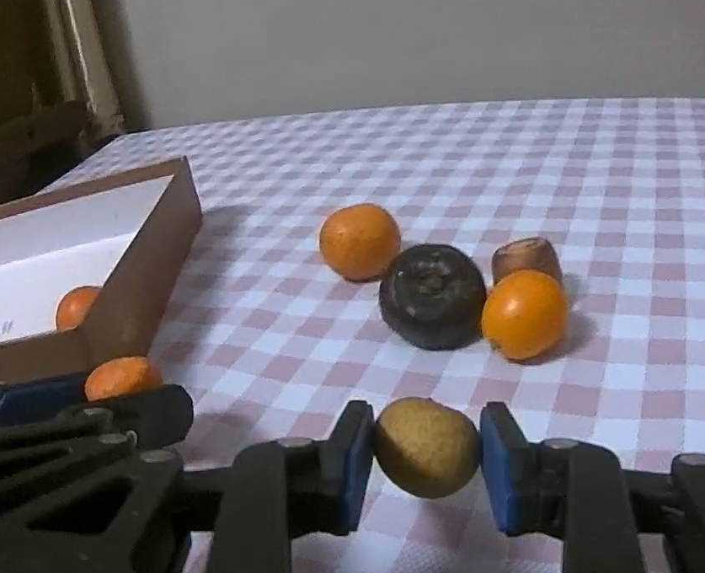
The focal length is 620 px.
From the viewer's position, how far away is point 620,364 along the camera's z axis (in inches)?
8.26

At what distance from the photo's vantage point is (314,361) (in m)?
0.255

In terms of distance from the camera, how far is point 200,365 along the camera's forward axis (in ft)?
0.884

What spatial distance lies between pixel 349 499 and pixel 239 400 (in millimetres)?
151

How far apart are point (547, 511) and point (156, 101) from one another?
2.586ft

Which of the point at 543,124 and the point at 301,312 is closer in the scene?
the point at 301,312

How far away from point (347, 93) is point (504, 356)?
0.475 m

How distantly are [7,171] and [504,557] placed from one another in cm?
69.6

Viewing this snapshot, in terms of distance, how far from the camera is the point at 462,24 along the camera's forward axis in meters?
0.548

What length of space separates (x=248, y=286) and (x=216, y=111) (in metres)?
0.473

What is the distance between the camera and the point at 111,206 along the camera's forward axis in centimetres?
41.6

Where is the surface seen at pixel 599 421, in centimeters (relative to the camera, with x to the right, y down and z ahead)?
(7.9, 4.4, 18.8)

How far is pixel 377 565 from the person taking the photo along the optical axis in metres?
0.162

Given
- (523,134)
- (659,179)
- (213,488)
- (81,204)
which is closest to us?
(213,488)

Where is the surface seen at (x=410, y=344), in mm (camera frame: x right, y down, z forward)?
(23, 23, 251)

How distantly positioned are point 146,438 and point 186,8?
642 mm

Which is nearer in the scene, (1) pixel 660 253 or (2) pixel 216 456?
(2) pixel 216 456

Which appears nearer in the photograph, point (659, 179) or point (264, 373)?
point (264, 373)

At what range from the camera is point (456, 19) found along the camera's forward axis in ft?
1.800

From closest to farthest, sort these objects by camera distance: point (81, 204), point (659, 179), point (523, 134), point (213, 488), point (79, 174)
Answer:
point (213, 488) < point (659, 179) < point (81, 204) < point (523, 134) < point (79, 174)

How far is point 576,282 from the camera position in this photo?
263mm

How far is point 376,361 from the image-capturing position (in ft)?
0.811

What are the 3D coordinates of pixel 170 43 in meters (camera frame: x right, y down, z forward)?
(-0.231, -0.296, 0.715)
